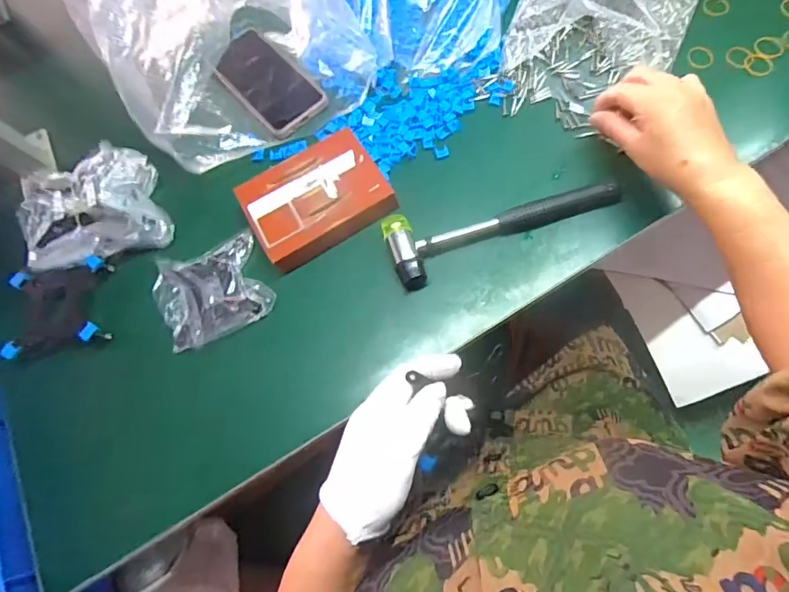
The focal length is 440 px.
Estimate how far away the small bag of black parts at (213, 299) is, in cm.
44.5
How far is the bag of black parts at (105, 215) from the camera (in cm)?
45.3
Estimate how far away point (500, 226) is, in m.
0.442
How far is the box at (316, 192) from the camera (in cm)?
46.3
